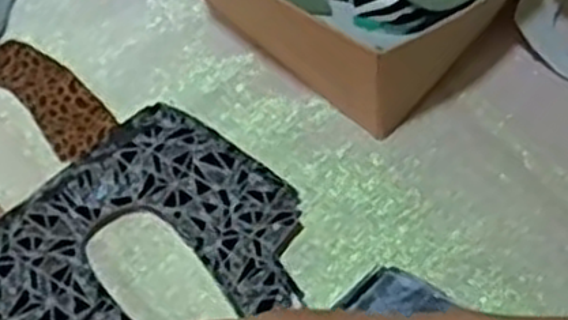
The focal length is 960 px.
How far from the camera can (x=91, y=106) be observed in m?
0.715

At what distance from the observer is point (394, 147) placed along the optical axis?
67.9 cm

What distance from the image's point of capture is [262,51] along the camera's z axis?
2.379ft

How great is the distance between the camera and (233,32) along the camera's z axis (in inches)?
29.05

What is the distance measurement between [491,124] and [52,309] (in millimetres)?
320

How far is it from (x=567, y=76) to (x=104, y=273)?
1.165 feet

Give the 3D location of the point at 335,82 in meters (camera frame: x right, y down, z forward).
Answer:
(0.037, -0.055, 0.671)

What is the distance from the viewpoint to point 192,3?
0.759 m

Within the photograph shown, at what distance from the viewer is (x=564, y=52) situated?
0.693 metres

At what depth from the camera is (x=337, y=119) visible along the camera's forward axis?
2.279ft

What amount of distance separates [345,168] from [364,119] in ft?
0.123

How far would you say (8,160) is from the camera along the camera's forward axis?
2.306 feet

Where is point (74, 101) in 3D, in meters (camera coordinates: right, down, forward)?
(-0.151, -0.043, 0.719)

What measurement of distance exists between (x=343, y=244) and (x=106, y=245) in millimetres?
159

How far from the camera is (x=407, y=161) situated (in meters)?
0.674

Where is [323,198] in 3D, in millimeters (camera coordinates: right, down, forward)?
(28, 26, 670)

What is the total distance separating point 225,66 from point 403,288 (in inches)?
8.62

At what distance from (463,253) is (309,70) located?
0.562 ft

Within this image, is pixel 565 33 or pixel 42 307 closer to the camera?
pixel 42 307
